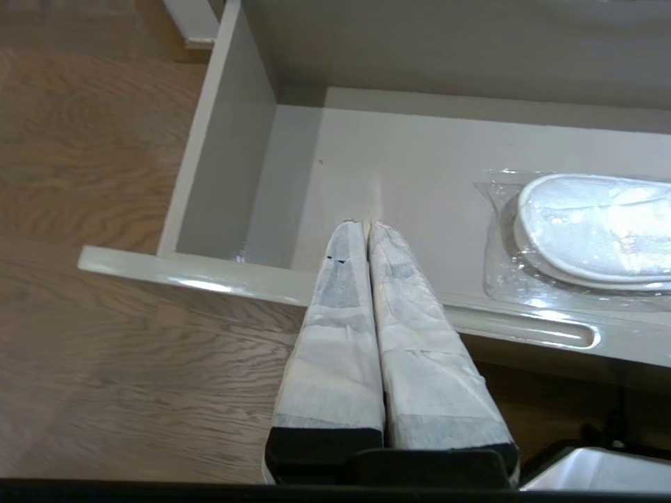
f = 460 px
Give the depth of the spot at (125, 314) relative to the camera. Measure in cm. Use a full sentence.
The camera is separated from the spot at (125, 314) by 95.8 centimetres.
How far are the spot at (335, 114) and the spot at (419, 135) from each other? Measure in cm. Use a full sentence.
The distance of the spot at (335, 114) from the spot at (419, 135) is about 10.8 centimetres.
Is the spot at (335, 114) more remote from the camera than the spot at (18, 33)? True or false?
False.
